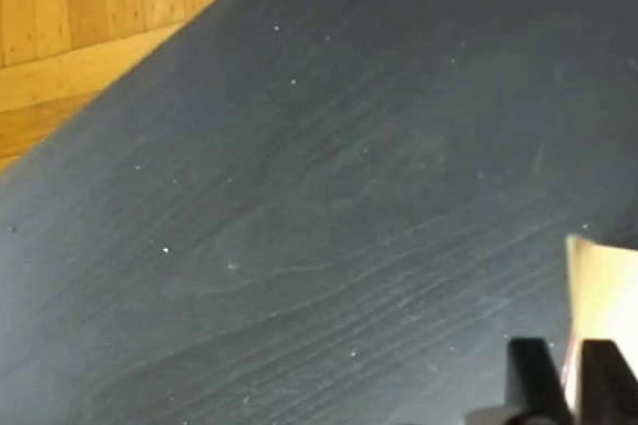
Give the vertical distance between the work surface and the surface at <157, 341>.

Approx. 0.0 inches.

